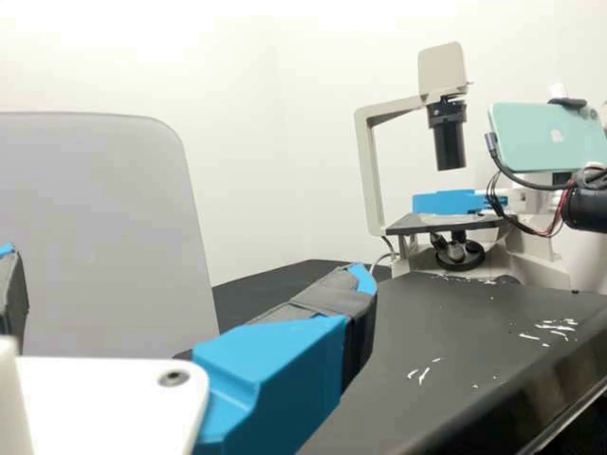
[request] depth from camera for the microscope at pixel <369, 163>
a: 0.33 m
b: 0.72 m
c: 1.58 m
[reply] b
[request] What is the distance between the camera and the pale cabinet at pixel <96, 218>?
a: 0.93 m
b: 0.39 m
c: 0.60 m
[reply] b
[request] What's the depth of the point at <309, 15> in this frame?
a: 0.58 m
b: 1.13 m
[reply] b
